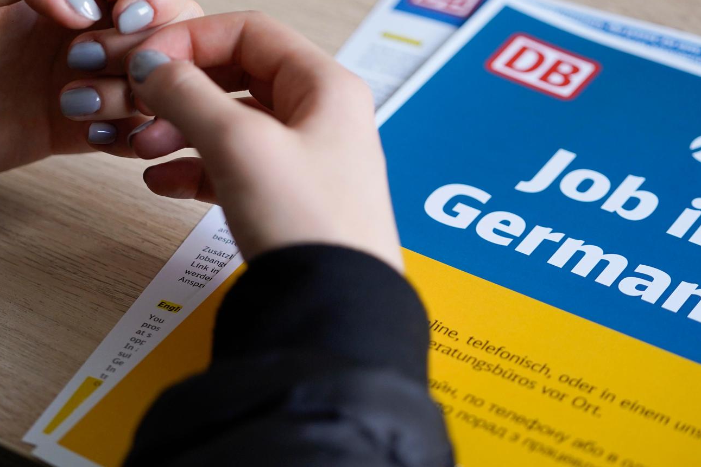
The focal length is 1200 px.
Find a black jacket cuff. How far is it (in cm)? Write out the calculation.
Location: (324, 309)
Edges: (225, 299), (427, 322)
Apparent size = sqrt((427 - 225)^2 + (322 - 299)^2) = 203 px
Actual size: about 8.0 cm
Distance from the camera = focal length * actual size / apparent size = 1200 * 8.0 / 203 = 47.3 cm
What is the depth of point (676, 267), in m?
0.600
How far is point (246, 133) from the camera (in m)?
0.490
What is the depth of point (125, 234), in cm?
61.3
